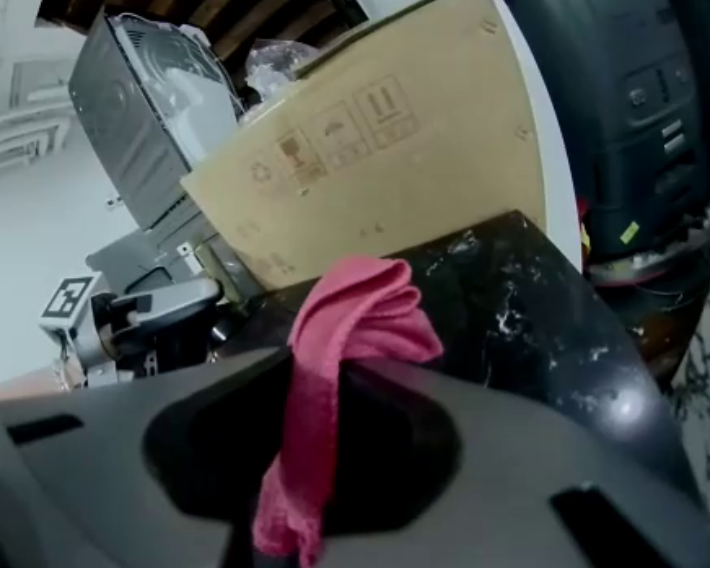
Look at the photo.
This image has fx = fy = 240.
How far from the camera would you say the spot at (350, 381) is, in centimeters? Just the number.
9.7
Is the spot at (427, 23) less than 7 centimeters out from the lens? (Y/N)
N.
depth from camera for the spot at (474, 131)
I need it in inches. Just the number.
9.1
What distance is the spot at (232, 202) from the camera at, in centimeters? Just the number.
33.7
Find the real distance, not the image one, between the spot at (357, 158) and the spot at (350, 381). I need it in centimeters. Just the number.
24.8
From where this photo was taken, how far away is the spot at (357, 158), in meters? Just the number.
0.263
